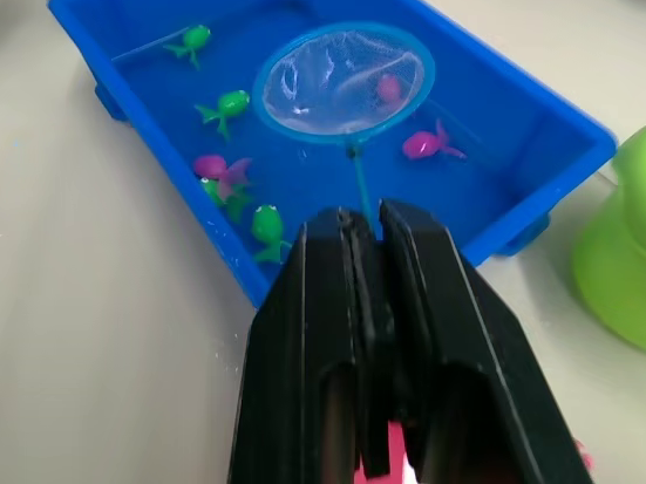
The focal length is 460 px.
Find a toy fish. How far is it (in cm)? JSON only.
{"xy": [266, 229], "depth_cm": 25.6}
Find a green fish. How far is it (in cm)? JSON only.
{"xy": [196, 38], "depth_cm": 34.7}
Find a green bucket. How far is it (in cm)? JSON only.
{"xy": [634, 252], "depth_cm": 21.2}
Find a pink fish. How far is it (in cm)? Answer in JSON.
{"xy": [206, 166], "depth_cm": 28.0}
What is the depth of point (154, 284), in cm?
25.9
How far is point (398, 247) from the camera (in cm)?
7.1
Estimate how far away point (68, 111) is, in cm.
33.1
